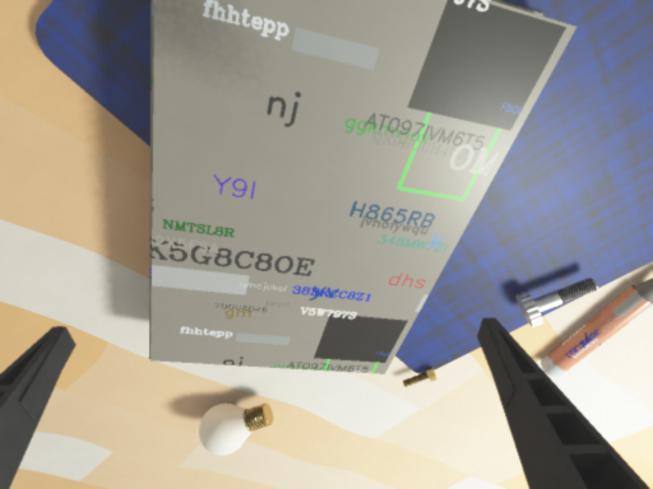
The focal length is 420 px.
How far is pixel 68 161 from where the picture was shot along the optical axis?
164 millimetres

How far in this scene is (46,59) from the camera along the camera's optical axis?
0.141 m

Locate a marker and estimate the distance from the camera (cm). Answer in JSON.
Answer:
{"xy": [600, 329], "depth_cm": 25.4}

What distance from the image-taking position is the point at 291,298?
19.0 cm

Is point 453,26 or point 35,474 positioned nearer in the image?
point 453,26

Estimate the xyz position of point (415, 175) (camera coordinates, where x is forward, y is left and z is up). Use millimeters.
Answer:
(157, -33, 26)

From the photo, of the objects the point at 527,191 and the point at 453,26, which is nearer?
the point at 453,26

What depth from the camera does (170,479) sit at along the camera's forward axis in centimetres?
33.4

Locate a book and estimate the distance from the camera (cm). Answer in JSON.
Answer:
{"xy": [323, 167], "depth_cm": 15.1}

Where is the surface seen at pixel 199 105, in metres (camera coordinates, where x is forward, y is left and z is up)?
(0.133, 0.040, 0.044)

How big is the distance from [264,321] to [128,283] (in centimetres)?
7.0

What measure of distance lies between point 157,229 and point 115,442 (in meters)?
0.211

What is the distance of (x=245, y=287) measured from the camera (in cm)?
18.3

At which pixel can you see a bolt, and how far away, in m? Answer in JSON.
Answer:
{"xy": [552, 299], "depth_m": 0.226}

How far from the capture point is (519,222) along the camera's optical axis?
0.673 feet

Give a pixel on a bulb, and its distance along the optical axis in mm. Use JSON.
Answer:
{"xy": [231, 425], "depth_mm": 257}

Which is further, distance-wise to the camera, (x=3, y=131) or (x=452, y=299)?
(x=452, y=299)

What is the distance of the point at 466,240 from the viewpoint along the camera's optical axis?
208mm

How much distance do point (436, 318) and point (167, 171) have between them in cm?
16.8

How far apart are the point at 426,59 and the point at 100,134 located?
120 millimetres

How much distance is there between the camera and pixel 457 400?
30.8 centimetres
